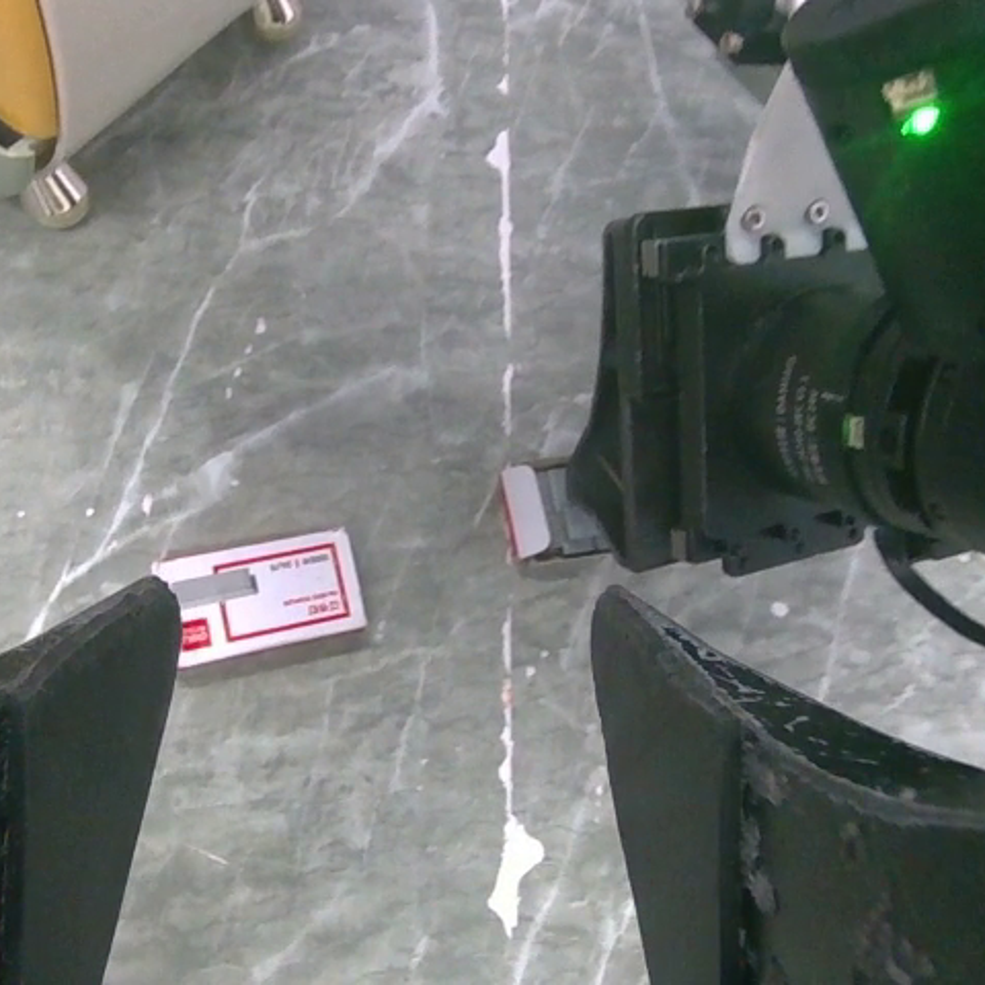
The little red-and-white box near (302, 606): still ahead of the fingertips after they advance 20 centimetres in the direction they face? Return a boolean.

False

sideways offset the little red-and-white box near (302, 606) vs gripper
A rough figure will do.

Left by 3 centimetres.

